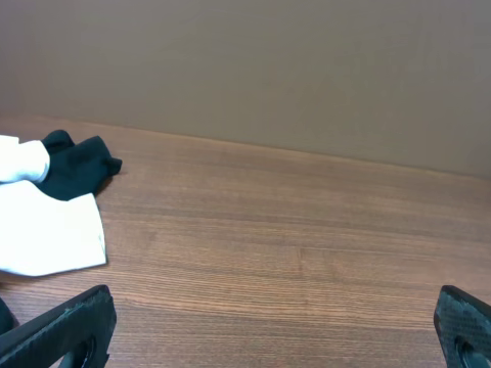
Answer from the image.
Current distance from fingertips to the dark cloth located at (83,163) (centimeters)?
42.8 centimeters

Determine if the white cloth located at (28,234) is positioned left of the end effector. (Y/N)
Y

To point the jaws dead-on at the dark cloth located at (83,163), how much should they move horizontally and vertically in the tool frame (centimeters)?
left 25.6 centimeters, then down 9.3 centimeters

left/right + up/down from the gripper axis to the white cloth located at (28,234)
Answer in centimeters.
left 24.1 centimeters, then down 11.0 centimeters

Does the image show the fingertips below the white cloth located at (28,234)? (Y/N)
Y

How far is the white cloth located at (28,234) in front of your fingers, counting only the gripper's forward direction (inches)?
7.6 inches

